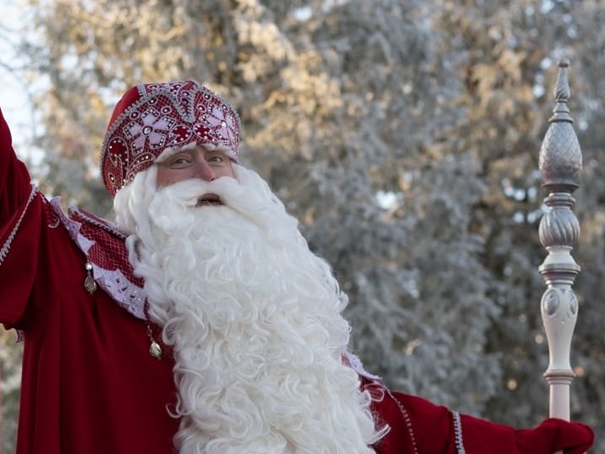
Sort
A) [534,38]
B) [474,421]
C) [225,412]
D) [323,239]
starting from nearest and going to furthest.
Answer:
[225,412], [474,421], [323,239], [534,38]

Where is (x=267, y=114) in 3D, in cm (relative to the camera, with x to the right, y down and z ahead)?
(-27, -86, 1256)

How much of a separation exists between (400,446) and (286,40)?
27.9ft

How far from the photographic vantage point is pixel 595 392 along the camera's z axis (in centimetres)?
1639

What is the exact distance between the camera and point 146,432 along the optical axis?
3.55 meters

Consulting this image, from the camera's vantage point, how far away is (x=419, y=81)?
13.5 m

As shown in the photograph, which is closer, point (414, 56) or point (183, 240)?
point (183, 240)

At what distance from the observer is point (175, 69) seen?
486 inches

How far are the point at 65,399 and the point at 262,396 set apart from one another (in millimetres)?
435

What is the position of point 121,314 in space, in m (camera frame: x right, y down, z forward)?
(-0.41, 0.20, 3.67)

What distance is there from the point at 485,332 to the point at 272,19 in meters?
4.38

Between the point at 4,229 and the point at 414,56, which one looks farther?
the point at 414,56

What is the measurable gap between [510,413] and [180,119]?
12237 millimetres

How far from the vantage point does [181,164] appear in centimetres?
397

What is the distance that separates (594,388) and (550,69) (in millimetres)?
3371

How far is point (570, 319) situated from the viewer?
438cm

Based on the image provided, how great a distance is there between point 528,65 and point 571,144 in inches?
511

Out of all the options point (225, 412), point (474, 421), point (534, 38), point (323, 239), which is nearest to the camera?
point (225, 412)

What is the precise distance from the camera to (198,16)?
12751 millimetres

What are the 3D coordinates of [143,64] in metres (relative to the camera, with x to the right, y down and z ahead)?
(-1.22, -1.25, 12.52)

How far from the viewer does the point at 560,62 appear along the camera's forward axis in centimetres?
456

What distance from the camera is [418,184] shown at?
1340 centimetres

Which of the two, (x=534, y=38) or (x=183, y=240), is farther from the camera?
(x=534, y=38)
